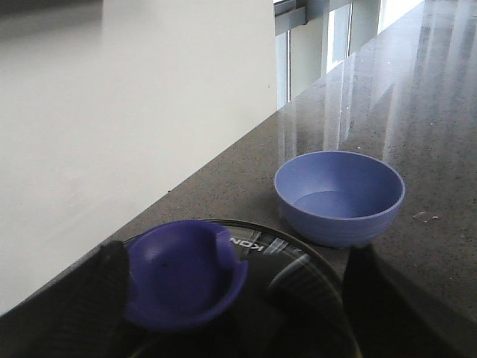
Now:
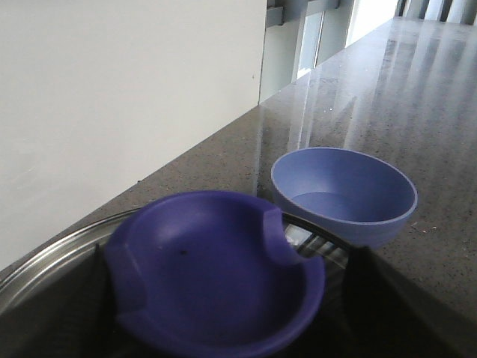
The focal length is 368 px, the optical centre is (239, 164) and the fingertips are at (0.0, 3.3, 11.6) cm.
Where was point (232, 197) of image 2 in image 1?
[197, 224]
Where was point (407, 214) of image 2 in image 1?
[392, 208]
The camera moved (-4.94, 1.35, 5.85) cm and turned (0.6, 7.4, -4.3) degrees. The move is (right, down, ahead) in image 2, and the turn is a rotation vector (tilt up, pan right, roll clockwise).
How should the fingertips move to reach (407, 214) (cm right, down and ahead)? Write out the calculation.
Match in image 1: (392, 208)
Lens distortion: small
Corrected for the turn = (392, 208) rotated by (-0.6, -7.4, 4.3) degrees = (335, 219)
Parallax in x = 335 - 407 = -72 px
Pixels from centre = 335 - 239 = 96 px
Depth = (focal length * move right - pixels from centre * move ahead) / parallax = (368 * (-4.94) - 96 * 5.85) / (-72) = (-1817.92 - 561.6) / (-72) = -2379.52 / (-72) = 33.0 cm
Right of the camera = (x - centre x) * depth / focal length = (407 - 239) * 33.0 / 368 = 15.1 cm
Down from the camera = (y - centre y) * depth / focal length = (214 - 164) * 33.0 / 368 = 4.5 cm
Offset = (right, down, depth) - fingertips = (15.1, 4.5, 33.0) - (0.0, 3.3, 11.6) = (15.1, 1.2, 21.4) cm
Would the fingertips close on that exact spot? no
